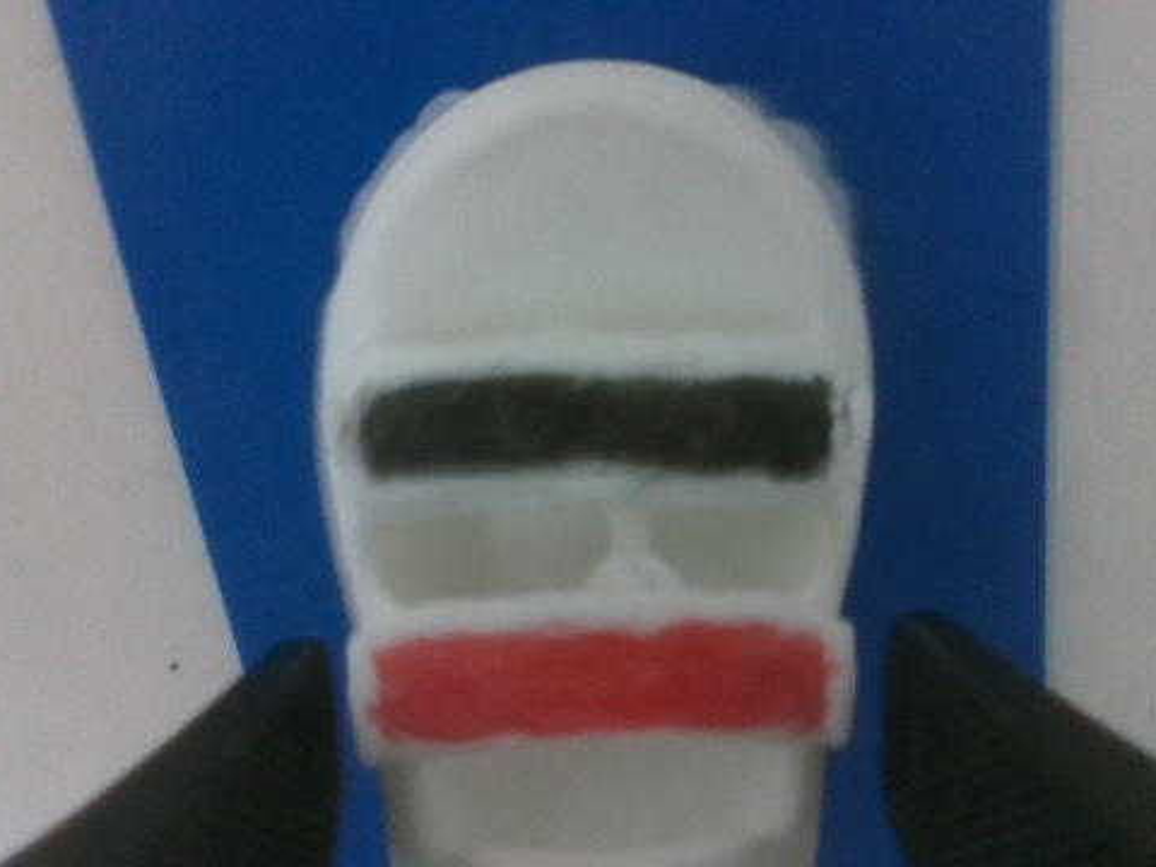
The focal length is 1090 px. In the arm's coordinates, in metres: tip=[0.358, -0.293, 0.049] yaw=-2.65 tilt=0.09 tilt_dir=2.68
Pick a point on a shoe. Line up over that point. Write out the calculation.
Shoe: pixel (588, 290)
Where the gripper would land: (623, 718)
Offset right in the picture ≈ -0.003 m
Offset up in the picture ≈ 0.050 m
Picture right, in the arm's axes = (cos(yaw), sin(yaw)) = (cos(-2.65), sin(-2.65)) = (-0.882, -0.472)
Picture up, in the arm's axes = (-sin(yaw), cos(yaw)) = (0.472, -0.882)
Move = offset right × picture right + offset up × picture up = -0.003 × (-0.882, -0.472) + 0.050 × (0.472, -0.882) = (0.026, -0.043) m
Target = tip + move = (0.358, -0.293) + (0.026, -0.043) = (0.384, -0.336) m
Distance to move = √(0.026² + (-0.043)²) = 0.050 m
Lined up to begin with (within 0.02 m)? 0.050 ≥ 0.02, so no
